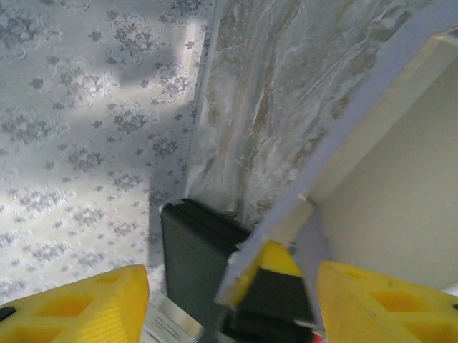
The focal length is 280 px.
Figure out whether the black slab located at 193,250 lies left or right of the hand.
Left
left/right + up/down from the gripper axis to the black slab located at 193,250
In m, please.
Left by 0.053 m, down by 0.206 m
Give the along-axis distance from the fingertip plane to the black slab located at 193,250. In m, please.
Roughly 0.251 m
